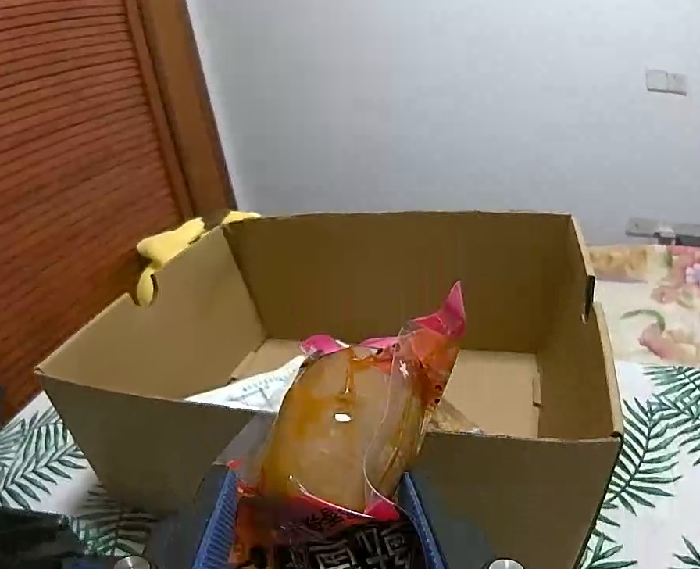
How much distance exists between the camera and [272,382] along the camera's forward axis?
0.346 metres

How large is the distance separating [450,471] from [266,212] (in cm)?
227.9

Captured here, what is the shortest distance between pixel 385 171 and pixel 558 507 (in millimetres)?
1994

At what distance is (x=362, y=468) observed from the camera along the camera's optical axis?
0.101 m

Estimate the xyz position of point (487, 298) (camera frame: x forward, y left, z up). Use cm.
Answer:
(38.3, -11.2, -0.9)

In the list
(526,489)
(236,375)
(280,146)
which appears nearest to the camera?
(526,489)

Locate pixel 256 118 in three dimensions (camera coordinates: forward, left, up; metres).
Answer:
(2.129, 0.420, 0.784)

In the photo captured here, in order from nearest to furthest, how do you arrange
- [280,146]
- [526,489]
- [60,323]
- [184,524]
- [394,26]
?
[184,524] < [526,489] < [60,323] < [394,26] < [280,146]

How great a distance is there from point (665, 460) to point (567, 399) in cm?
10.6

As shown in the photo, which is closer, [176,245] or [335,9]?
[176,245]

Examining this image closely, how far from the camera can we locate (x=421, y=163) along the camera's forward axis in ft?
6.533

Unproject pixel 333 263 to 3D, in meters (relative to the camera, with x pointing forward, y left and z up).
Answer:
(0.417, 0.014, 0.019)

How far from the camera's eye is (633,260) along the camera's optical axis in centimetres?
104.8

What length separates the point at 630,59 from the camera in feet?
4.847

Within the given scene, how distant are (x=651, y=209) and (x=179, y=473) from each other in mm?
2054

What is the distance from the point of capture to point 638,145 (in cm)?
162.3

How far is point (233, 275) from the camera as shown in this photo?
0.438 metres

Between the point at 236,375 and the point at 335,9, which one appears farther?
the point at 335,9

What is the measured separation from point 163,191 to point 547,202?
1483 millimetres

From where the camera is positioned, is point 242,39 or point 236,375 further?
point 242,39

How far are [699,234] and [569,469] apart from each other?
210.1cm

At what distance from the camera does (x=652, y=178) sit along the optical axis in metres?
1.656

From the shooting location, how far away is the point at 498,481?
6.37 inches
